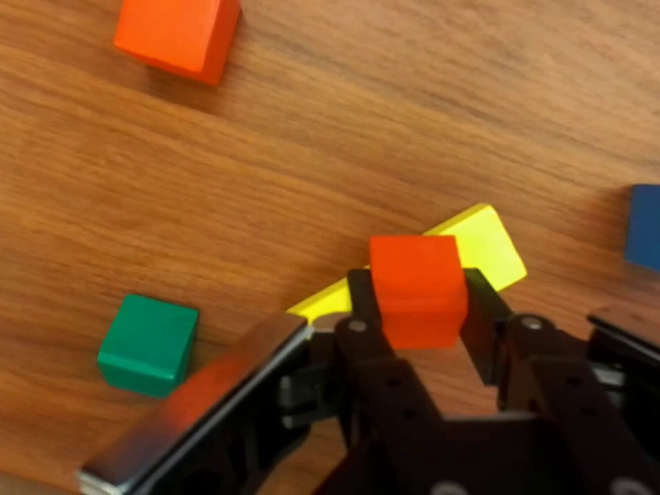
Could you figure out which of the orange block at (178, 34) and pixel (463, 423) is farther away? the orange block at (178, 34)
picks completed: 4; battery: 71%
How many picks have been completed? 4 picks have been completed.
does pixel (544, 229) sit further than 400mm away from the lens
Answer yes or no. no
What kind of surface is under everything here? It is a brown surface with a wood grain.
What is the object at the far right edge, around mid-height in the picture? It is a blue block, partly cut off by the edge of the picture.
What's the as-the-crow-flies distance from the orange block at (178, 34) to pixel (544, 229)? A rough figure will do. 152mm
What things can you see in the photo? Orange, yellow, green and blue blocks, and a gripper.
